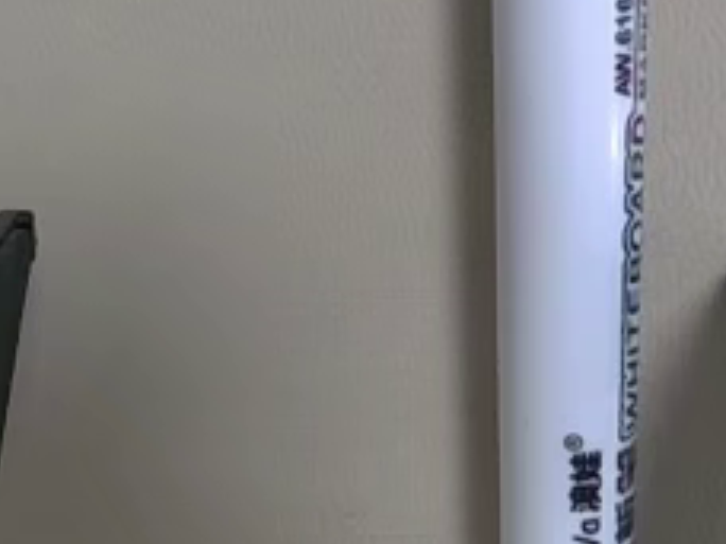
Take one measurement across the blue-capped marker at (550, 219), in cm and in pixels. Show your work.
True size ≈ 1.4 cm
Opposite edges: (495, 219), (641, 219)
Size in the image = 641 - 495 = 146 px
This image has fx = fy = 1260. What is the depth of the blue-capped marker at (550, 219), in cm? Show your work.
Distance from the camera = focal length · true size / size in the image = 1260 · 1.4 / 146 = 12.1 cm
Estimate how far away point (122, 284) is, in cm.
14.2
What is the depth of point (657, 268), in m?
0.128
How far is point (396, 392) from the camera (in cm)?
13.9
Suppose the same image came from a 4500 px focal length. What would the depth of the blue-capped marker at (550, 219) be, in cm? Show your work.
Distance from the camera = focal length · true size / size in the image = 4500 · 1.4 / 146 = 43.2 cm
